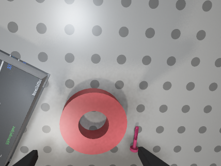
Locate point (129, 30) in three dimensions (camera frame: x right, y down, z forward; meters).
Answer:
(0.018, -0.052, 0.162)

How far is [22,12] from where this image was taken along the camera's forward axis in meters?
0.141

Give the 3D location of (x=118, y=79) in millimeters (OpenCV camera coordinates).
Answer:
(8, -4, 170)

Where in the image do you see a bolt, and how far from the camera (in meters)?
(134, 146), 0.183 meters

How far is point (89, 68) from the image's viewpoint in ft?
0.533

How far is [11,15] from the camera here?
13.9 cm

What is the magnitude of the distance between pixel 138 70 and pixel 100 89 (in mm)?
45

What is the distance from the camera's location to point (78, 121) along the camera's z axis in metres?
0.152

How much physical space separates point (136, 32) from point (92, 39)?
45 millimetres

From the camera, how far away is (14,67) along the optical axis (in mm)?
118

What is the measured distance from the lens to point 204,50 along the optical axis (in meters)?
0.181

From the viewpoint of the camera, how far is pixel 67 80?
0.527 ft

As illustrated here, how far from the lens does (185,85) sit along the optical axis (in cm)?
18.6
